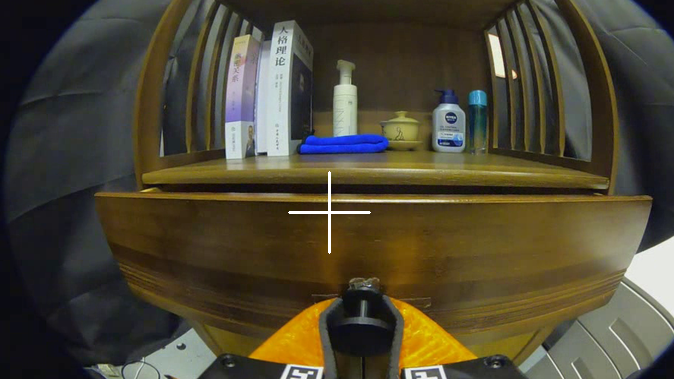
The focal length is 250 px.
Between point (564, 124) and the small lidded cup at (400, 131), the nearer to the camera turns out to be point (564, 124).
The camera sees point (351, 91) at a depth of 41.8 centimeters.
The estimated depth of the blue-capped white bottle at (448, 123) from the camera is 40.7 centimeters.
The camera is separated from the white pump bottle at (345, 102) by 41.9 centimeters.
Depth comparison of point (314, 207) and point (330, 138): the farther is point (330, 138).
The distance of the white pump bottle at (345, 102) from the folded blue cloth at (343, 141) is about 10.1 centimeters.
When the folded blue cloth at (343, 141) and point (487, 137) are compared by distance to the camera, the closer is the folded blue cloth at (343, 141).
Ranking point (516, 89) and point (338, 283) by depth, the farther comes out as point (516, 89).
